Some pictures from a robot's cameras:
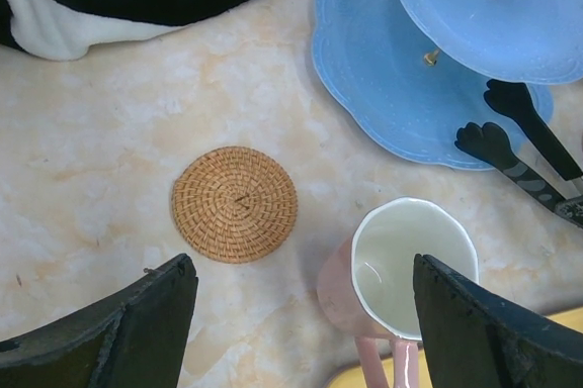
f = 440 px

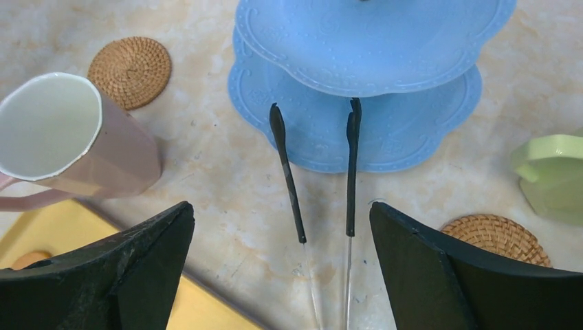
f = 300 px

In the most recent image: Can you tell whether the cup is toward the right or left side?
left
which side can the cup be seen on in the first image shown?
right
